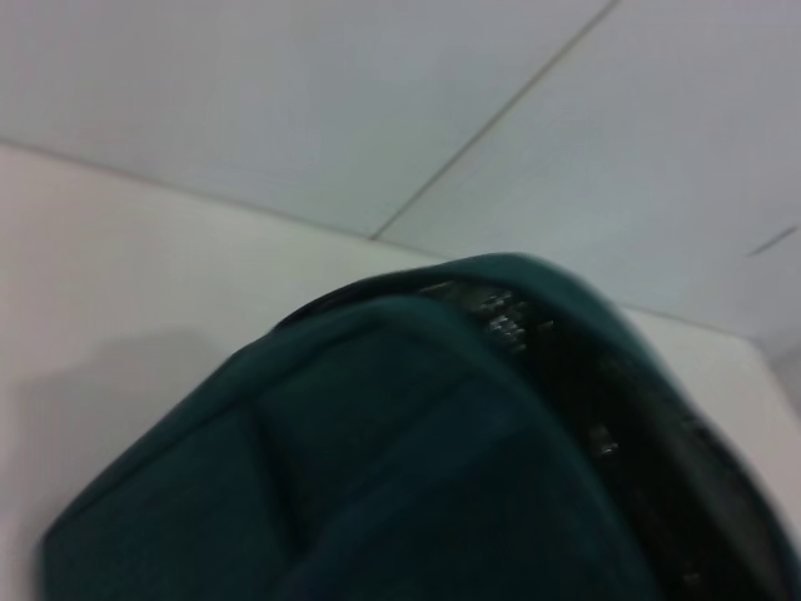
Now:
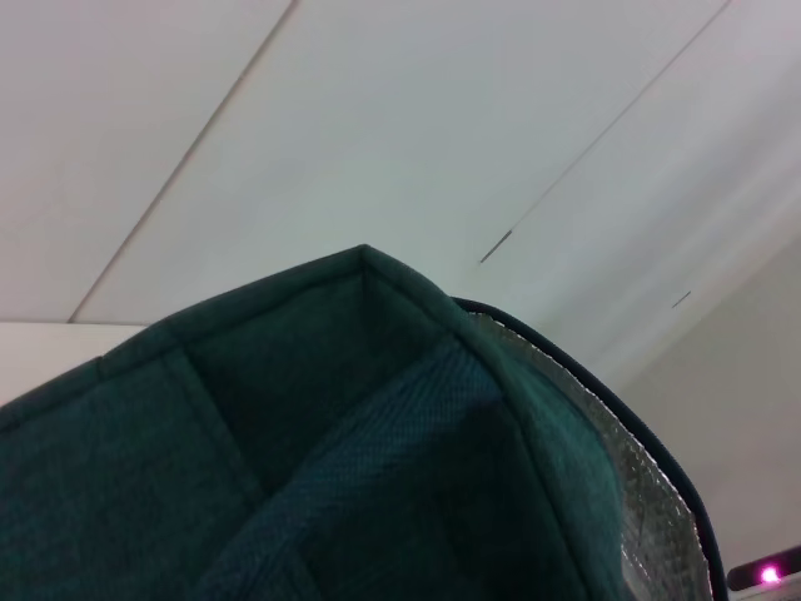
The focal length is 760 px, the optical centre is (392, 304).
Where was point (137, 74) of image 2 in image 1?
[485, 26]
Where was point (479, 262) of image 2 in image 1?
[752, 253]
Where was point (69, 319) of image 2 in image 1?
[369, 237]
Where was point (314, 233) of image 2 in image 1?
[594, 195]
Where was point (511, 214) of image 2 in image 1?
[800, 209]
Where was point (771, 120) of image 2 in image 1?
out of view
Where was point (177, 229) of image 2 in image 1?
[476, 172]
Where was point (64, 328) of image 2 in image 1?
[364, 244]
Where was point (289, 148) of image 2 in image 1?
[595, 109]
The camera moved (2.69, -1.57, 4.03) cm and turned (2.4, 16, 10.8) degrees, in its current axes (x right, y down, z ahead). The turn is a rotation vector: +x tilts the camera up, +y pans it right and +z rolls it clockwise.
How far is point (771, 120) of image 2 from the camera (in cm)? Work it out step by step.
Same point in image 1: out of view, so can't triangulate
Estimated depth: about 85.2 cm
